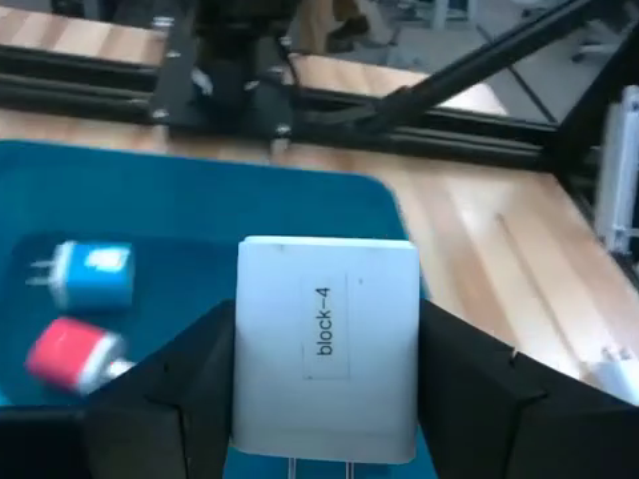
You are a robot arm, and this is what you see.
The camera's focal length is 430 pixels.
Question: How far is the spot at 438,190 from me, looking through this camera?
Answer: 0.443m

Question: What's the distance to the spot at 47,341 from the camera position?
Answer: 0.208m

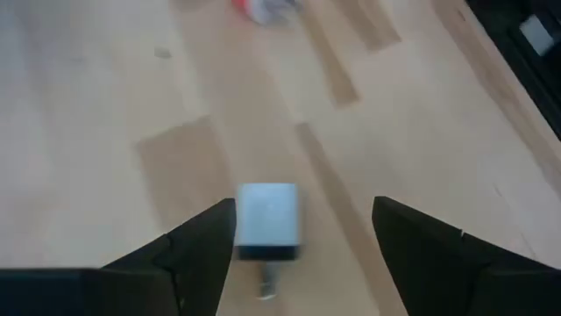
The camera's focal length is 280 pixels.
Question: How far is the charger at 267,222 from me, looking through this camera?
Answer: 0.135m

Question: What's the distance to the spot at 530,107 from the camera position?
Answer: 0.185m

